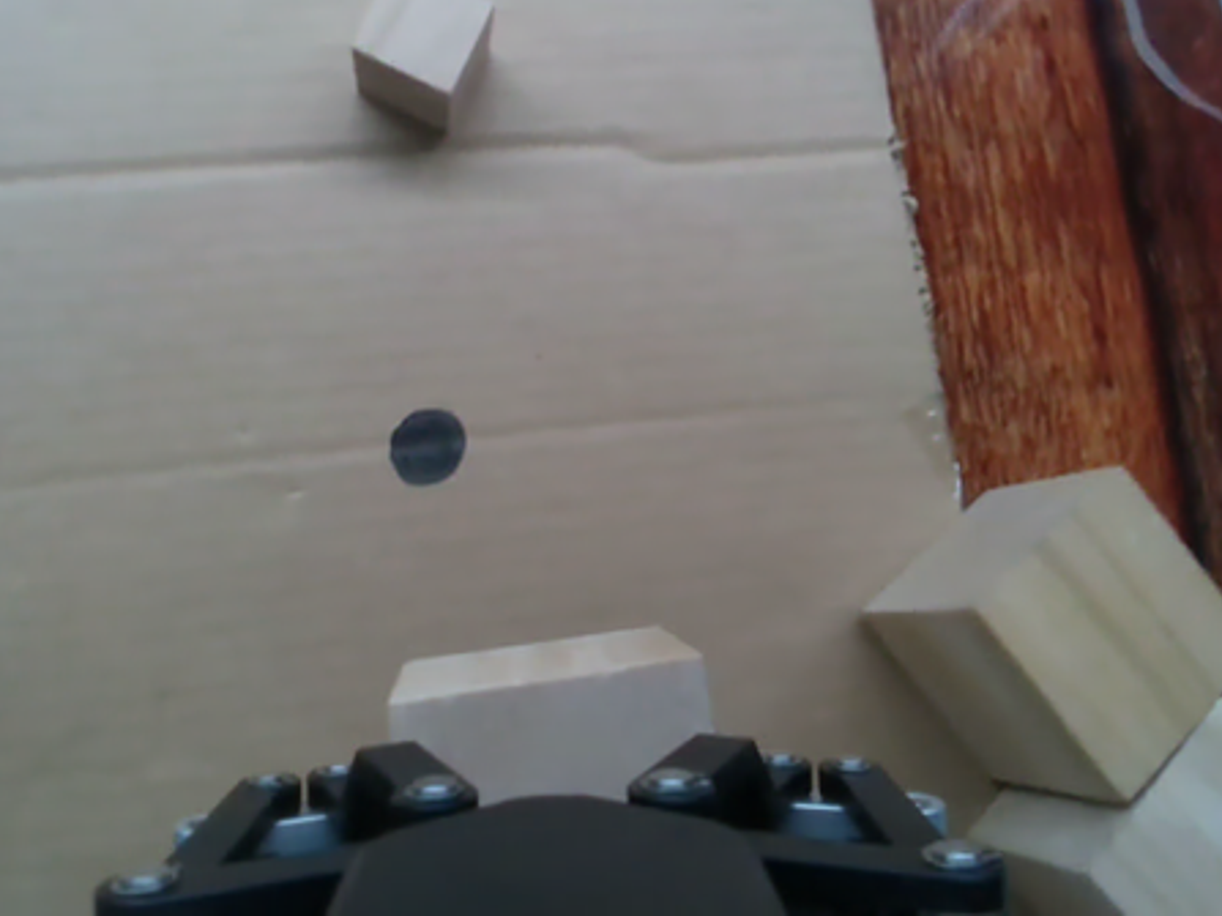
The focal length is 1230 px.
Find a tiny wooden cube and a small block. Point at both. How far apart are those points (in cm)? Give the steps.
Tiny wooden cube: at (1062, 627), depth ≈ 30.3 cm
Small block: at (422, 39), depth ≈ 33.8 cm
Offset across the image ≈ 22.3 cm
Depth offset = 33.8 - 30.3 = 3.5 cm
Total distance = √(offset across the image² + depth offset²) = √(22.3² + 3.5²) = 22.6 cm
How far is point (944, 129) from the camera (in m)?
0.394
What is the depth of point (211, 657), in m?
0.335
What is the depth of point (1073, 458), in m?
0.381
